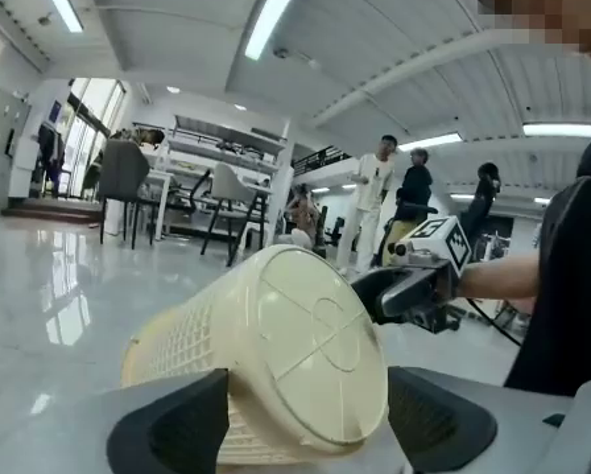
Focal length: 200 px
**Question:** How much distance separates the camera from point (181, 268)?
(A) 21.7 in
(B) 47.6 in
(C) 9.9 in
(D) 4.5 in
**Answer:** (B)

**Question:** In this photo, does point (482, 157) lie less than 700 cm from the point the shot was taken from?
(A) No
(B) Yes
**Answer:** (B)

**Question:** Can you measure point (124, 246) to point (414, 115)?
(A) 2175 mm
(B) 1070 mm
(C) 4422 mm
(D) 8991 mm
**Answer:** (C)

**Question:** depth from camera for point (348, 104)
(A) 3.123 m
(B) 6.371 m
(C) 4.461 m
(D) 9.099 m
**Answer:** (A)

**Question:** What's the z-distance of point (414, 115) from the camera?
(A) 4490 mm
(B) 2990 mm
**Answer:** (B)

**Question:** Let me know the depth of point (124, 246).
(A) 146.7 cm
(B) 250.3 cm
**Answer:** (A)

